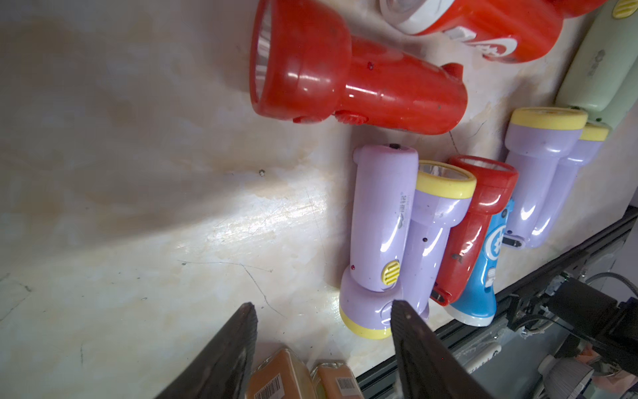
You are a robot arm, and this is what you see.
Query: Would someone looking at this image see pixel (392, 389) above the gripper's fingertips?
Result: no
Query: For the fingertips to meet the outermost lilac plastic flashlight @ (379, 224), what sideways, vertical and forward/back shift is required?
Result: right by 0.035 meters; up by 0.011 meters; forward by 0.049 meters
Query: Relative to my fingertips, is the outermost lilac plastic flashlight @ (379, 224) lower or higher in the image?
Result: higher
